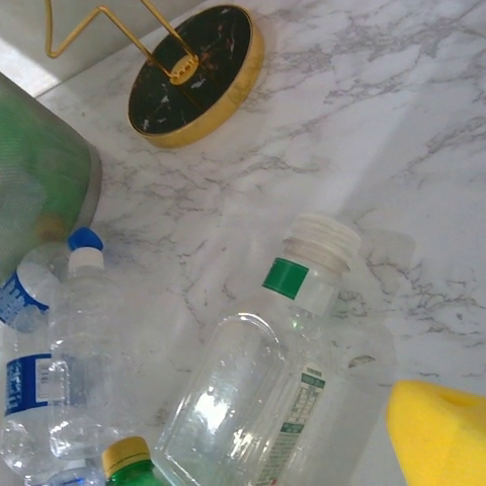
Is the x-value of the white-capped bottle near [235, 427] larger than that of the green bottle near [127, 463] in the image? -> Yes
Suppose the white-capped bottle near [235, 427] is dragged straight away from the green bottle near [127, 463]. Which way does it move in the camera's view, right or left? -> Right
